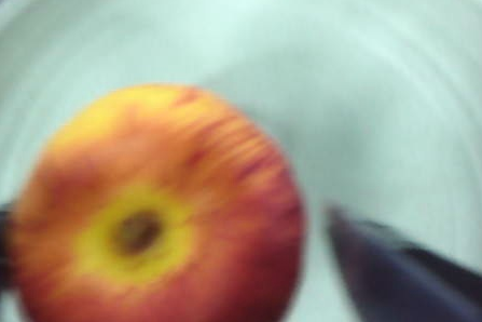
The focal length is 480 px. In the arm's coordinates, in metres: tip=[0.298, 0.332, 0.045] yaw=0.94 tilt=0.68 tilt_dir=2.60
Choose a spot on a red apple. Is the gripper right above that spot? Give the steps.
Red apple: at (156, 225)
Going straight down, the gripper lands at: (176, 209)
Offset right in the picture ~ -0.002 m
Offset up in the picture ~ -0.008 m
Picture right, in the arm's axes = (cos(yaw), sin(yaw)) = (cos(0.94), sin(0.94)) = (0.590, 0.808)
Picture up, in the arm's axes = (-sin(yaw), cos(yaw)) = (-0.808, 0.590)
Move = offset right * picture right + offset up * picture up = -0.002 * (0.590, 0.808) + (-0.008) * (-0.808, 0.590) = (0.005, -0.006) m
Goal = tip + move = (0.298, 0.332) + (0.005, -0.006) = (0.303, 0.326) m
Length of the move = sqrt(0.005**2 + (-0.006)**2) = 0.008 m
Lined up (within 0.02 m)? 0.008 < 0.02, so yes
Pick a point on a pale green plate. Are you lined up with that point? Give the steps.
Pale green plate: at (341, 51)
Going straight down, the gripper lands at: (176, 209)
Offset right in the picture ~ 0.055 m
Offset up in the picture ~ 0.057 m
Picture right, in the arm's axes = (cos(yaw), sin(yaw)) = (cos(0.94), sin(0.94)) = (0.590, 0.808)
Picture up, in the arm's axes = (-sin(yaw), cos(yaw)) = (-0.808, 0.590)
Move = offset right * picture right + offset up * picture up = 0.055 * (0.590, 0.808) + 0.057 * (-0.808, 0.590) = (-0.014, 0.078) m
Goal = tip + move = (0.298, 0.332) + (-0.014, 0.078) = (0.284, 0.410) m
Length of the move = sqrt((-0.014)**2 + 0.078**2) = 0.079 m
Lined up (within 0.02 m)? 0.079 >= 0.02, so no
